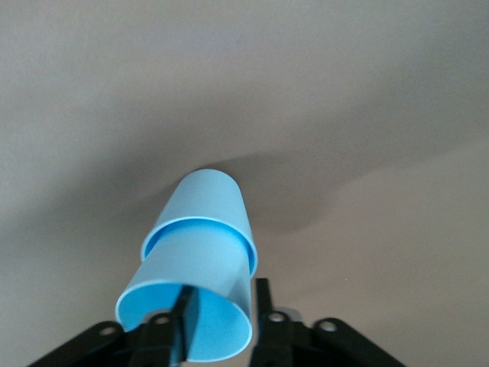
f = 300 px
Q: what depth is the held cup at pixel (200,286) at
Give it in millimetres.
A: 135
Q: The held cup at pixel (200,286): how far above or below the gripper axis, as the wrist camera sees it in millimetres?
A: 16 up
Q: How far is the held cup at pixel (200,286) laterally from where the fingertips are in millimetres?
A: 10 to the left
